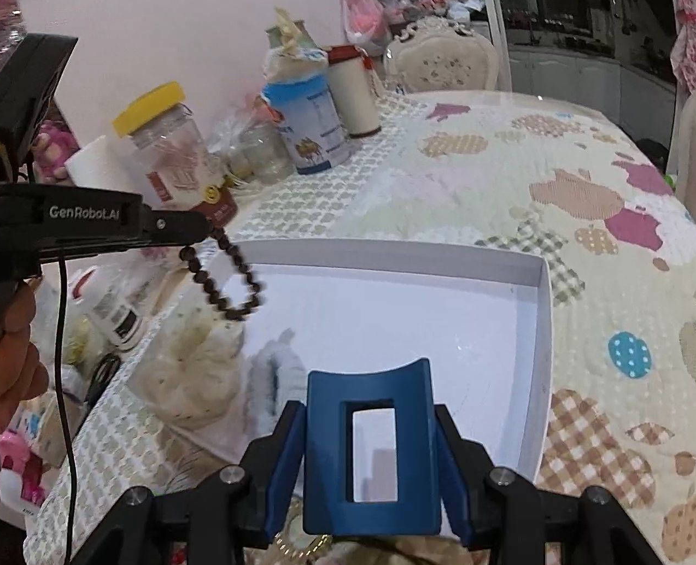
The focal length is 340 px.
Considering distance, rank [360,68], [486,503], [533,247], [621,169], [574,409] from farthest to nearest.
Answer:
1. [360,68]
2. [621,169]
3. [533,247]
4. [574,409]
5. [486,503]

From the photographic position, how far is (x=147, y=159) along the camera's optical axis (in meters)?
0.408

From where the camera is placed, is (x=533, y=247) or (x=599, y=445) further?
(x=533, y=247)

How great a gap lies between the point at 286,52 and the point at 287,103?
8.7 centimetres

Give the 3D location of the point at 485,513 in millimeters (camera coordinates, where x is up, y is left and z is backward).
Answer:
(-52, -31, -58)

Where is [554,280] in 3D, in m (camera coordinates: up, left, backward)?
(0.007, -0.174, -0.246)

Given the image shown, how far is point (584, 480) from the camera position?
0.134 meters

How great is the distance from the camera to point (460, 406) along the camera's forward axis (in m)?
0.197

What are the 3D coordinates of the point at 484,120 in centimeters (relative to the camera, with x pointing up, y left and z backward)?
(32.4, -25.7, -56.1)

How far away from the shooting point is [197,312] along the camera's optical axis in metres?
0.286

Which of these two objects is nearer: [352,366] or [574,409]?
[574,409]

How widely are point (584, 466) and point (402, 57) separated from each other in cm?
146.5

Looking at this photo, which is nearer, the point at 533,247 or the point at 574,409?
the point at 574,409

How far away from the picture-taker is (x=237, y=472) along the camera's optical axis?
7.0 centimetres

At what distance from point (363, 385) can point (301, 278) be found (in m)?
0.227

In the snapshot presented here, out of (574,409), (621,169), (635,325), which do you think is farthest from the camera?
(621,169)

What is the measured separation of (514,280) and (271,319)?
220 millimetres

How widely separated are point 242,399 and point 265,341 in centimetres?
6.0

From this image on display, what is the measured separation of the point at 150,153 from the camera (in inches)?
15.85

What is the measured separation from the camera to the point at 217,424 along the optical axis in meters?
0.233

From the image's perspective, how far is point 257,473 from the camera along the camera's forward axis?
7.3 centimetres

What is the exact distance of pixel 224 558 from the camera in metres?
0.043

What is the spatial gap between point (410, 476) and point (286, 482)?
1.63 inches
